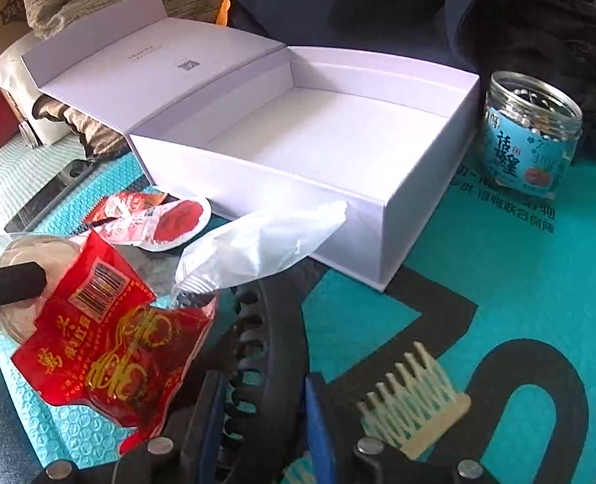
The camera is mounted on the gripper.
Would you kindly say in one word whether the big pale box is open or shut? Open
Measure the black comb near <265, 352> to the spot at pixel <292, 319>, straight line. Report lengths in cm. 1.7
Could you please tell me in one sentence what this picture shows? It shows a cluttered teal surface with a pale box, a glass jar, red wrappers and a beige comb, seen from just behind a gripper's dark jaws.
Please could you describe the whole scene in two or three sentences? A large pale box sits on a teal covering printed with bold black characters, with a blue-labelled glass jar to its right. In front of it are shiny red packaging, a piece of whitish plastic, a curved black toothed object and a beige comb. Dark gripper parts reach in from the bottom edge, and fabric items are bunched up in the background.
